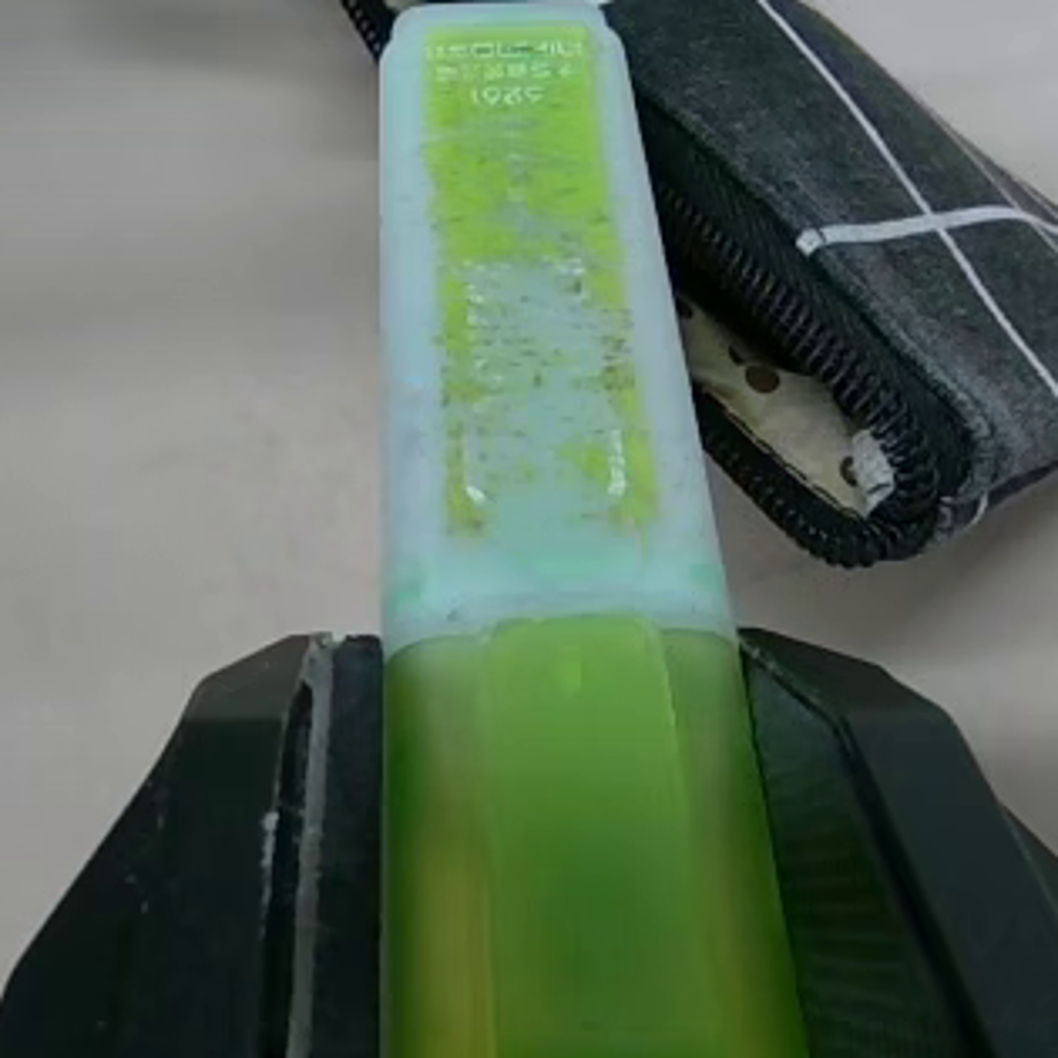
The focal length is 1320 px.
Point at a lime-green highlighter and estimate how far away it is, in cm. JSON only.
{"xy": [596, 1009], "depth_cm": 7.2}
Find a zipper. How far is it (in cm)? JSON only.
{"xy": [713, 226], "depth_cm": 15.0}
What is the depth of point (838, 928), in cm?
7.1
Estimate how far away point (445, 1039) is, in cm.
7.3
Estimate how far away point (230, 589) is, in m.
0.211
